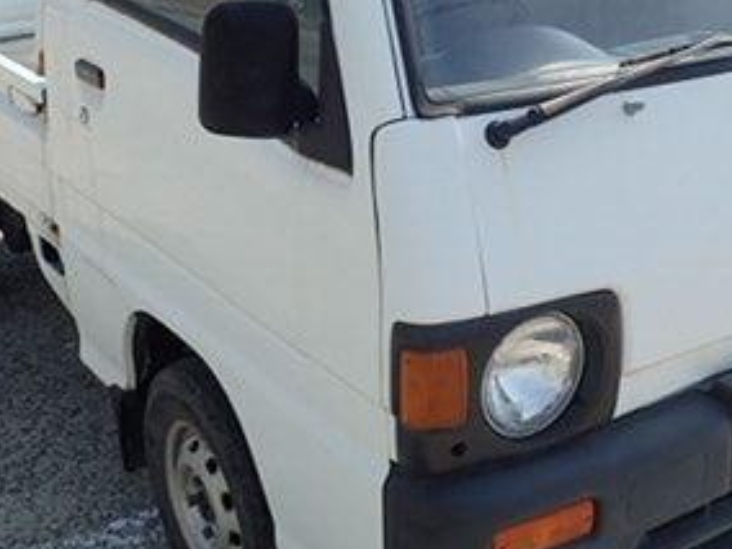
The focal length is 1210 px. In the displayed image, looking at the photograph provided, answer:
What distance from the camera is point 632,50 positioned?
7.72ft

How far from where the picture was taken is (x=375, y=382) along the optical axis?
207 centimetres

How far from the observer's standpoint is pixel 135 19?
2.72 metres

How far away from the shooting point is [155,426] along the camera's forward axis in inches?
116

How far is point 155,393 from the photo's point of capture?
288cm

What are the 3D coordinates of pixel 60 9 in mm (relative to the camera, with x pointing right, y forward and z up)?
(-766, 3049, 668)

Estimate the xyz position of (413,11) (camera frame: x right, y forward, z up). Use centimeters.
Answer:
(8, 204, 45)

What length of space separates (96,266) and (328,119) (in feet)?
4.09

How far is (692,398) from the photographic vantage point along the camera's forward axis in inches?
87.9

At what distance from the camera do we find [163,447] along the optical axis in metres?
2.94

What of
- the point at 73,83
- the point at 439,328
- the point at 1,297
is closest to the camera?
the point at 439,328

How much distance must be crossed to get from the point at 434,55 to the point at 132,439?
1467 mm

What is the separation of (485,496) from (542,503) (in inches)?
3.9

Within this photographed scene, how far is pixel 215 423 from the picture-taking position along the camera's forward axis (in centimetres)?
264

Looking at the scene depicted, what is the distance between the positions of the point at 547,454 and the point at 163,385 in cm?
107

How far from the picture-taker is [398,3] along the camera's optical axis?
201 centimetres

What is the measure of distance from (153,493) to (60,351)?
1288 mm

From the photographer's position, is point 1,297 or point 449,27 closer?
point 449,27

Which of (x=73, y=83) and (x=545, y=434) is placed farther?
(x=73, y=83)

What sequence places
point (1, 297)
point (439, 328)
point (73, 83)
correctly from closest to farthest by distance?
1. point (439, 328)
2. point (73, 83)
3. point (1, 297)

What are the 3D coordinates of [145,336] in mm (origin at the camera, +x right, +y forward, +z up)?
(-526, 2980, -144)

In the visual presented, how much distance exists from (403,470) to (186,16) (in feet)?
3.63
